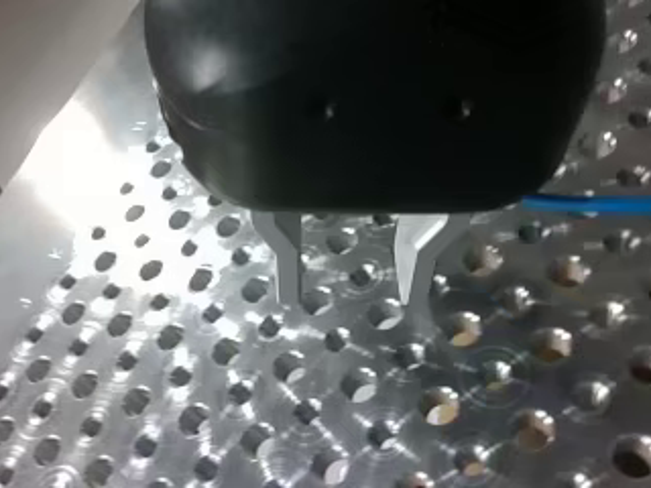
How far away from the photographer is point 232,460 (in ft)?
0.495

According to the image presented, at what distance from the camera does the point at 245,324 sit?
0.173 meters

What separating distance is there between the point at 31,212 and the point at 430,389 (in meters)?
0.169

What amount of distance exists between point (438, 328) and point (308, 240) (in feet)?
0.161

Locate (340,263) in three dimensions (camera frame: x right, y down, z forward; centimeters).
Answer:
(0.4, 0.5, 17.4)

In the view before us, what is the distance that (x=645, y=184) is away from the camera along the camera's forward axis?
6.22 inches

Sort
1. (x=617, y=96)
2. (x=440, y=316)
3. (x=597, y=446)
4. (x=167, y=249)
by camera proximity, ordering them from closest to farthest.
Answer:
1. (x=597, y=446)
2. (x=440, y=316)
3. (x=617, y=96)
4. (x=167, y=249)

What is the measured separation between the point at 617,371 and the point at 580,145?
0.213 feet

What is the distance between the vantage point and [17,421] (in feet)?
0.586

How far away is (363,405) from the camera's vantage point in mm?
149

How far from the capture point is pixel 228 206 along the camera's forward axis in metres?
0.202

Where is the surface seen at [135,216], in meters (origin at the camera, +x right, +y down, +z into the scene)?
(-0.066, -0.010, 0.214)

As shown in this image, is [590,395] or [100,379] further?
[100,379]

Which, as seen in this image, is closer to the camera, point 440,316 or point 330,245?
point 440,316

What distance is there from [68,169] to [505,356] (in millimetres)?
182

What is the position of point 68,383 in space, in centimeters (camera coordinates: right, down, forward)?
(-7.6, 4.1, 18.1)

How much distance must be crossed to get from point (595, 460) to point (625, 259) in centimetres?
4.9

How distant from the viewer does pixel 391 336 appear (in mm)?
157

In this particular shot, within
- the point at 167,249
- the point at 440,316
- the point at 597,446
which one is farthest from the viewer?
the point at 167,249

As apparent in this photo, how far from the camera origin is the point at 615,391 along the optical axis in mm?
133

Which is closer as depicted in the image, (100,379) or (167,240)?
(100,379)

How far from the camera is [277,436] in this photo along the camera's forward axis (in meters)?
0.151

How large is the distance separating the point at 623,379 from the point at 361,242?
74 millimetres
